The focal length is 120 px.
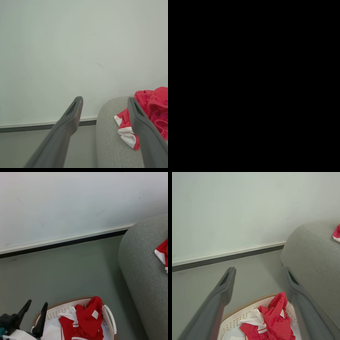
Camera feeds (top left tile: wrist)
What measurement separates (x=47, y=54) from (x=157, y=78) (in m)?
0.664

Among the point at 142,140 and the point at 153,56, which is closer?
the point at 142,140

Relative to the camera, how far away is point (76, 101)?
99mm

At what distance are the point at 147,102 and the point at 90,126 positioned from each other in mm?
605

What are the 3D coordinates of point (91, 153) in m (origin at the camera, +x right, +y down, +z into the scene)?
(0.040, 0.387, 0.606)

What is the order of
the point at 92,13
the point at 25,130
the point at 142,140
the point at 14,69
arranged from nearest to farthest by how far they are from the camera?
the point at 142,140, the point at 92,13, the point at 14,69, the point at 25,130

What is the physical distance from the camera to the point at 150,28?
567mm

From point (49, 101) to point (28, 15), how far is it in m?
0.456

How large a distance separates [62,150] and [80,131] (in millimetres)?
759

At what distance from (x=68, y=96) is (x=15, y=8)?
19.34 inches

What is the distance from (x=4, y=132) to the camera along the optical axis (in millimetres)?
851

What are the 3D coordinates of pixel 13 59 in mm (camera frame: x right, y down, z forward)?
(-356, -124, 673)

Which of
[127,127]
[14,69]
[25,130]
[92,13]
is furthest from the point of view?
[25,130]

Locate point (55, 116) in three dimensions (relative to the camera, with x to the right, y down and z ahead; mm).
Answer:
(-190, 220, 800)

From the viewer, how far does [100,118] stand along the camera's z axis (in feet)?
1.411

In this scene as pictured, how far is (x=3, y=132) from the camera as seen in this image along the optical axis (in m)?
0.852

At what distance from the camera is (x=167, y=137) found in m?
0.217

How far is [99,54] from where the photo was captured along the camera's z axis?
0.637m

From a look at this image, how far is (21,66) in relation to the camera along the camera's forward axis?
68.6cm

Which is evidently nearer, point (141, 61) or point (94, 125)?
point (141, 61)

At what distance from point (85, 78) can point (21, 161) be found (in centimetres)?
55.2

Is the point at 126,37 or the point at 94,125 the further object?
the point at 94,125

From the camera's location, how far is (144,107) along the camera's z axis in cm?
27.6
